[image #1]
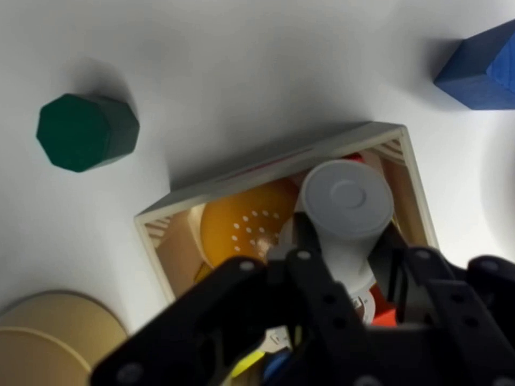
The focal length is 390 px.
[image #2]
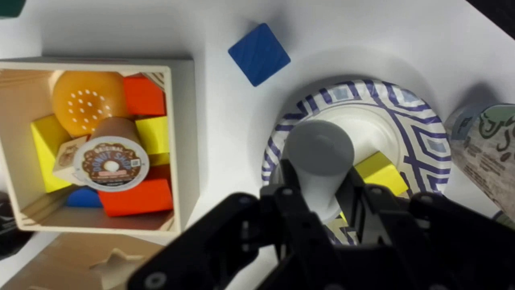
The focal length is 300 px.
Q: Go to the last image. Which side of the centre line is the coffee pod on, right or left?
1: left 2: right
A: 1
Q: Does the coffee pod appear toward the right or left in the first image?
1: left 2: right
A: 2
